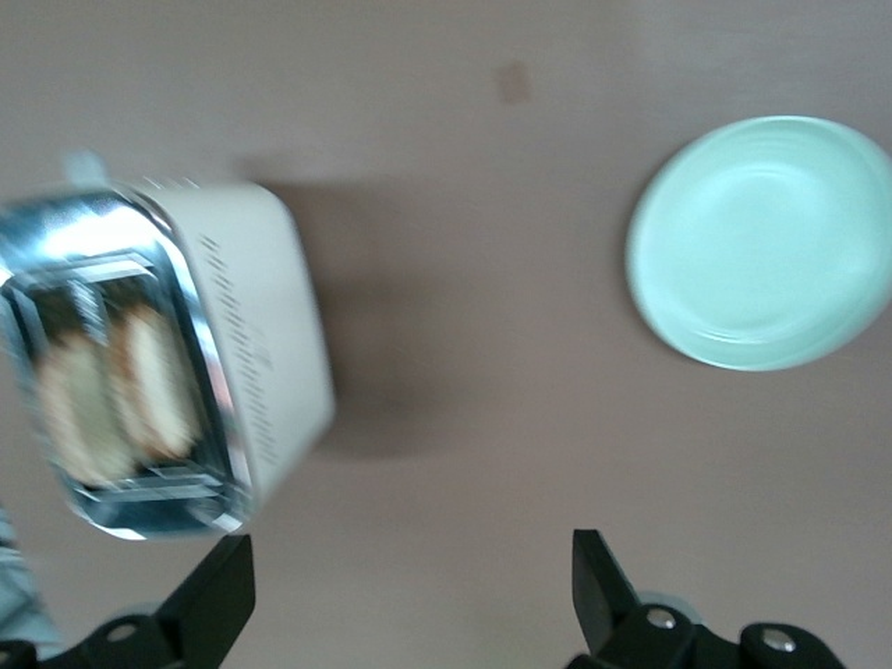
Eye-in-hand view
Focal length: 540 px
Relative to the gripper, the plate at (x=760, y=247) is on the right.
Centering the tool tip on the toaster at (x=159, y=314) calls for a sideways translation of 6.8 inches left.
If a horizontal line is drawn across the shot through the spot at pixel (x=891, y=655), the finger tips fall above it.
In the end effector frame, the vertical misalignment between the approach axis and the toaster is 2.5 inches up.
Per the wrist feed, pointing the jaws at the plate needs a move up.
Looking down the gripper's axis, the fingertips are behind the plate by 11.1 inches.
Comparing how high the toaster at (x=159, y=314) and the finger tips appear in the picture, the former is higher.
